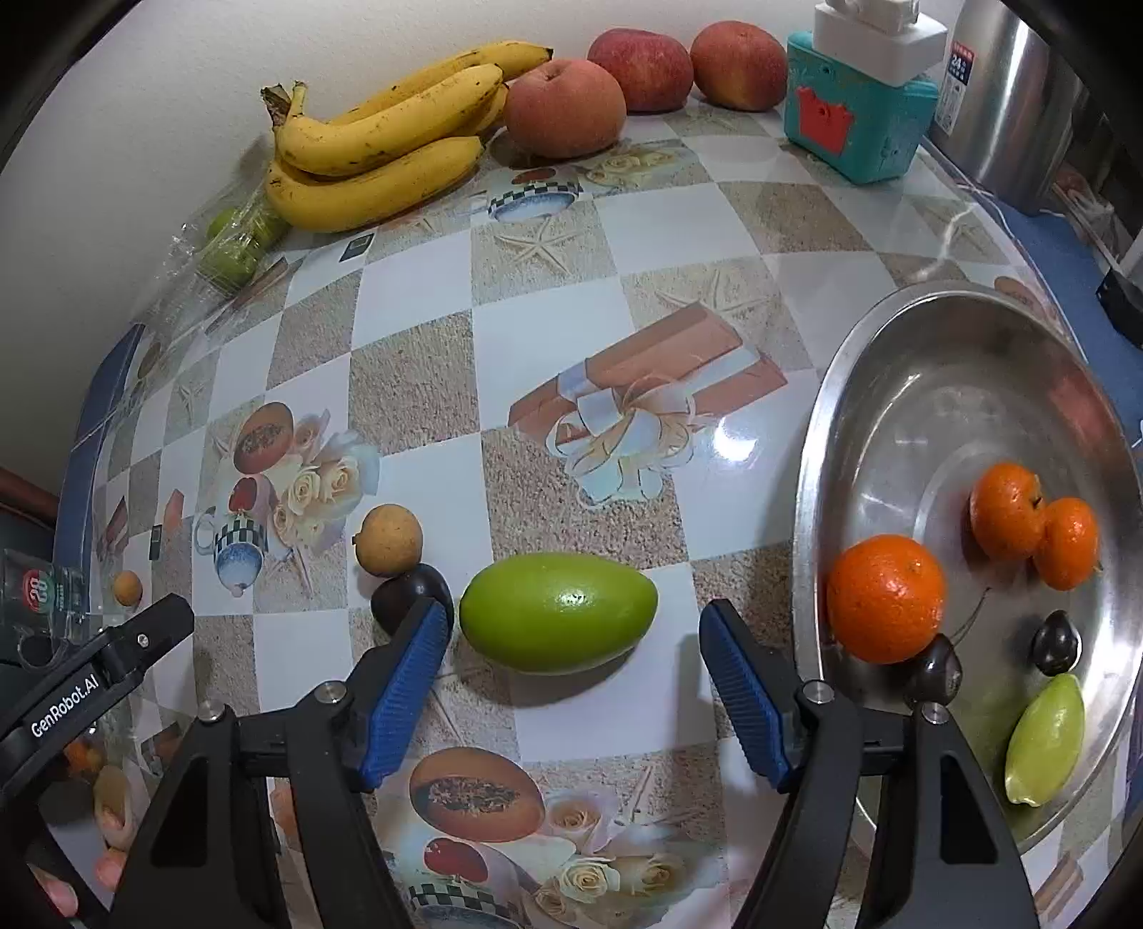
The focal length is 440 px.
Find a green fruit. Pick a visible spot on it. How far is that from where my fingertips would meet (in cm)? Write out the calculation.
Where the fingertips would meet: pixel (572, 612), depth ~ 12.9 cm
Green fruit: pixel (549, 611), depth ~ 11.4 cm
Forward = object depth - fingertip depth = 11.4 - 12.9 = -1.5 cm
Right of the fingertips ~ -0.6 cm
Down from the fingertips ~ -0.5 cm
Distance = sqrt(forward**2 + right**2 + down**2) = sqrt((-1.5)**2 + (-0.6)**2 + (-0.5)**2) = 1.7 cm
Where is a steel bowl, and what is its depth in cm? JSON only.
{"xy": [926, 394], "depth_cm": 13.3}
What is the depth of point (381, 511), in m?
0.15
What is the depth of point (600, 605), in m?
0.11
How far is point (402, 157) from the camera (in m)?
0.20
